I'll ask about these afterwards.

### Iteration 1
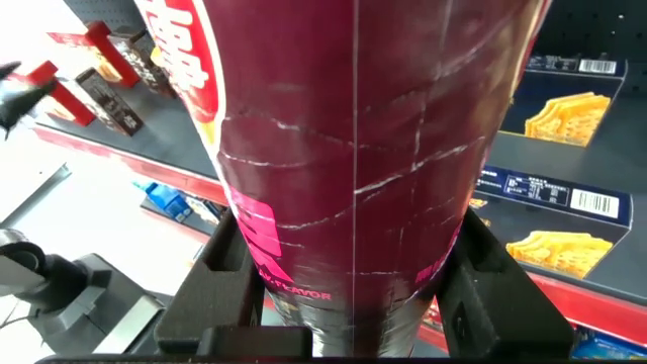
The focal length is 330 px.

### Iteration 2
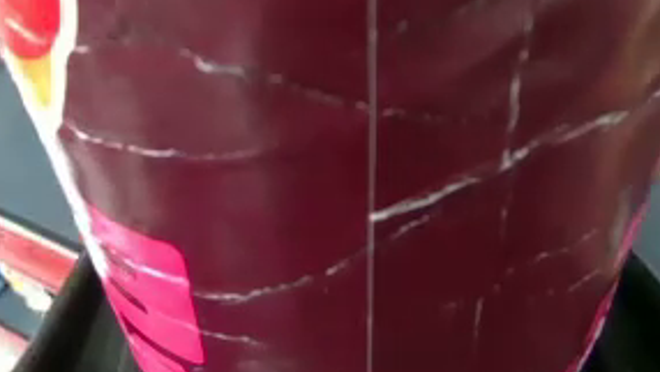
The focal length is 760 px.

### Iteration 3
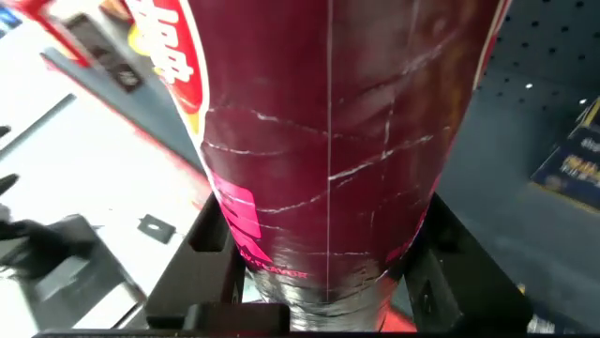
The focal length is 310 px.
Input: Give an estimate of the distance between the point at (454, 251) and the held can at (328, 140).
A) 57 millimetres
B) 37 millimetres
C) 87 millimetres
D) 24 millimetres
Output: A
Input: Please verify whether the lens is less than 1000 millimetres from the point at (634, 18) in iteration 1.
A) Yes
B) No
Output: A
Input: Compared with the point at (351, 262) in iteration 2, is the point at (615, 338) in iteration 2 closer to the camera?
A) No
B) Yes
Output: A
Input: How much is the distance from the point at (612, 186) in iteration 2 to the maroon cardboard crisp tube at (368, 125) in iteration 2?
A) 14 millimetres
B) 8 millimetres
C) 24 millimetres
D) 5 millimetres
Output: C
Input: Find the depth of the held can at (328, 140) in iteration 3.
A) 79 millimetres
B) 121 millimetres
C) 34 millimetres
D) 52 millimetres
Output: D
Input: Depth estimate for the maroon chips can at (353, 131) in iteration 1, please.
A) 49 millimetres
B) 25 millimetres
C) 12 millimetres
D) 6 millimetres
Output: A
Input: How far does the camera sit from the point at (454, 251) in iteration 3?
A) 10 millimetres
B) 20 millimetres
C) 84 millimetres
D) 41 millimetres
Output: C
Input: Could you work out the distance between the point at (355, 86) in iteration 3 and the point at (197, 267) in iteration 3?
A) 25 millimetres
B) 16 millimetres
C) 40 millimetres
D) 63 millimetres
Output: D
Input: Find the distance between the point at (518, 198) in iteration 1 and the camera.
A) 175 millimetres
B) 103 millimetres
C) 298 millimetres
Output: C
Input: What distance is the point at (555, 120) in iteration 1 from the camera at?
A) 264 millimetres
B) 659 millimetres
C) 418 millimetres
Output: C
